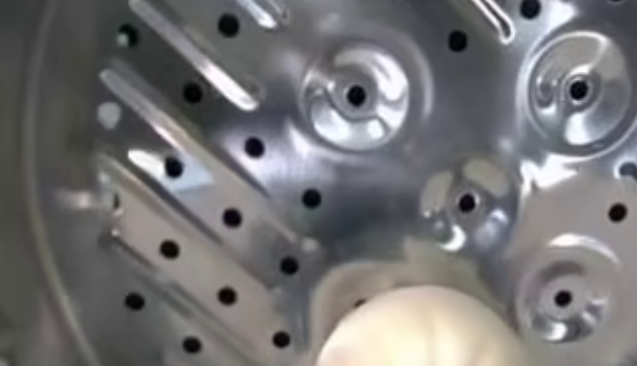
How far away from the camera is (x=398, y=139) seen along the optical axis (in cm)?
21.5

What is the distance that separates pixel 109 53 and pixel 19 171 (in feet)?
0.145

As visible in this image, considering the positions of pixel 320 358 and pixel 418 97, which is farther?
pixel 320 358

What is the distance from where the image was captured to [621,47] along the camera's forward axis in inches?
8.12

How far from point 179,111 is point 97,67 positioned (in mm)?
27

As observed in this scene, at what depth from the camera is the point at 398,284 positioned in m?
0.225

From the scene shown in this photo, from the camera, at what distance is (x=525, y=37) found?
0.679ft

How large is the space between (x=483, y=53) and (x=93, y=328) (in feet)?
0.514

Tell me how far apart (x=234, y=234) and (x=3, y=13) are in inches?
3.54

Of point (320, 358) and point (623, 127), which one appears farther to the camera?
point (320, 358)

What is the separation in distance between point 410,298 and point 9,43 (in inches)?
5.37

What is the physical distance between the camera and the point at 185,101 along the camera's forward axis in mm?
215

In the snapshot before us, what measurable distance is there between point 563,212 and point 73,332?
16.8 cm

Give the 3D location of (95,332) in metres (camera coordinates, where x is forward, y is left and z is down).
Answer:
(0.225, 0.074, 0.050)

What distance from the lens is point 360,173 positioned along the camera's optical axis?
218 mm

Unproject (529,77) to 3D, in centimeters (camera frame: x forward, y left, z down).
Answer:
(21.0, -6.8, -3.4)

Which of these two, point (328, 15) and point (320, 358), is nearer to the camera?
point (328, 15)

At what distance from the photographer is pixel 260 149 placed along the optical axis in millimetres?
219

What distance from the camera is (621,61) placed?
20.7 cm

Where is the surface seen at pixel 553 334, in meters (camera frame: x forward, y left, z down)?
(0.227, -0.085, 0.055)

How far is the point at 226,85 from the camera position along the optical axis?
21.4 cm
